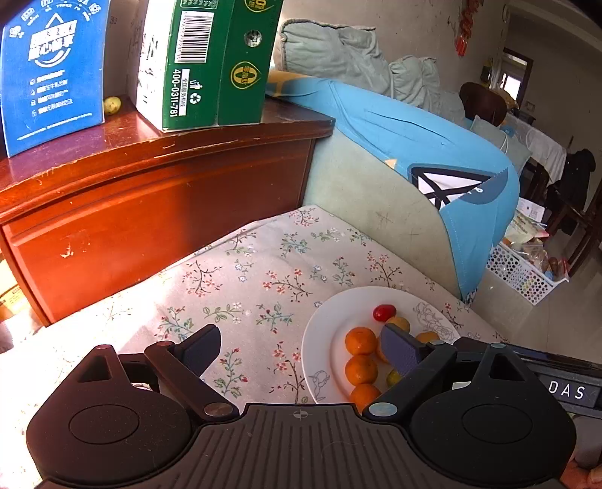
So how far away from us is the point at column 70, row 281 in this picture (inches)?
Approx. 9.2 in
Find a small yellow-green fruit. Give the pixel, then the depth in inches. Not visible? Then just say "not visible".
column 111, row 105, 10.6 in
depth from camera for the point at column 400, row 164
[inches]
Approx. 14.1 in
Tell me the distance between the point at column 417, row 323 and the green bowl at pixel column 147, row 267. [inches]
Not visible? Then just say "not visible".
not visible
